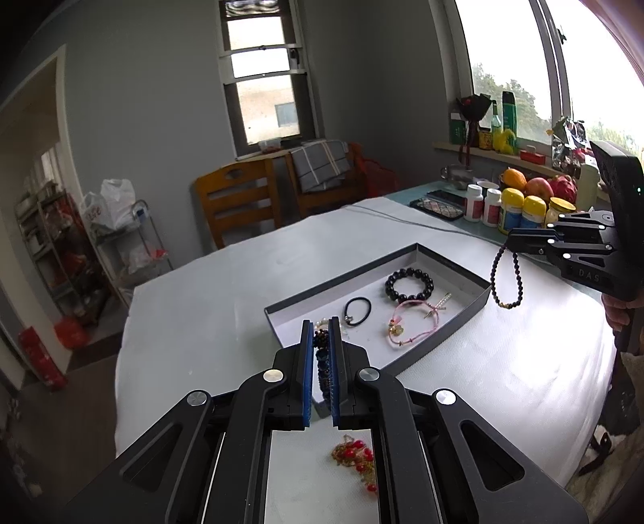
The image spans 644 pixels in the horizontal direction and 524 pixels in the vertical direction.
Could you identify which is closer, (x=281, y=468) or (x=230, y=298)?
(x=281, y=468)

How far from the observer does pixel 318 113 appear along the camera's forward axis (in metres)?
1.284

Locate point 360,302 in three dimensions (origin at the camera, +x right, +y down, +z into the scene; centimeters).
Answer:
(6.0, 5.7, 38.1)

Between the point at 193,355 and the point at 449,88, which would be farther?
the point at 449,88

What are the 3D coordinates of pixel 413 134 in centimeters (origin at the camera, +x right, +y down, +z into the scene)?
(48.6, -70.1, 112.7)

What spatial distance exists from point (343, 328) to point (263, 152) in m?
1.199

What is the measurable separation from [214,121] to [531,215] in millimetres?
1374

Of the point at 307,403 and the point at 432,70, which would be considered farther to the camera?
the point at 432,70

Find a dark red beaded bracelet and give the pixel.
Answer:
(506,280)

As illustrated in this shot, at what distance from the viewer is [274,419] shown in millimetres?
60

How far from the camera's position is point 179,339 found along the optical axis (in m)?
0.359

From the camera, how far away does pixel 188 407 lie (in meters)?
0.054

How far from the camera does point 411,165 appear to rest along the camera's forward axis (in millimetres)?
1227

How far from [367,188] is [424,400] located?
4.417 ft

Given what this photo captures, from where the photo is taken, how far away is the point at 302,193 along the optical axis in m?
1.261

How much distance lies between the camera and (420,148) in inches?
44.50

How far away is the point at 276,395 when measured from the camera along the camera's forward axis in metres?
0.070

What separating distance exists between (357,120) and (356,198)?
0.509m

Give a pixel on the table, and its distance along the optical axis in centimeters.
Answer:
(209, 306), 42.6 centimeters
